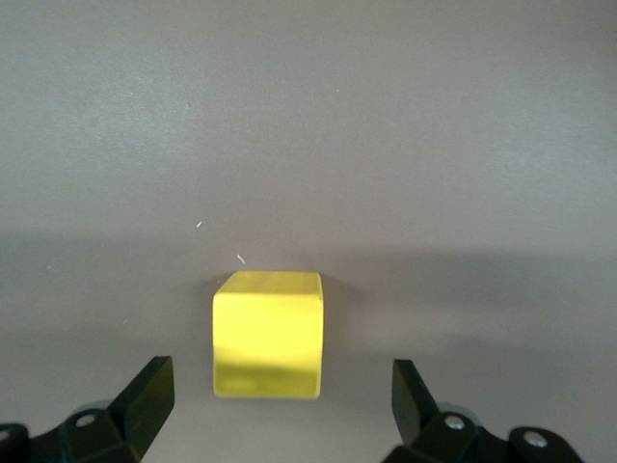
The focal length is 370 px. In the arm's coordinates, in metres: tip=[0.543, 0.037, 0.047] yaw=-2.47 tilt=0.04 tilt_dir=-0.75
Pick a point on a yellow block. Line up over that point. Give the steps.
Yellow block: pixel (267, 333)
Going straight down, the gripper lands at: (286, 366)
Error right in the picture ≈ -0.008 m
Error up in the picture ≈ 0.015 m
Picture right, in the arm's axes = (cos(yaw), sin(yaw)) = (cos(-2.47), sin(-2.47)) = (-0.783, -0.622)
Picture up, in the arm's axes = (-sin(yaw), cos(yaw)) = (0.622, -0.783)
Move = error right × picture right + error up × picture up = -0.008 × (-0.783, -0.622) + 0.015 × (0.622, -0.783) = (0.016, -0.007) m
New position = tip + move = (0.543, 0.037) + (0.016, -0.007) = (0.559, 0.030) m
Distance to move = √(0.016² + (-0.007)²) = 0.017 m
Lined up to begin with (within 0.02 m)? 0.017 < 0.02, so yes
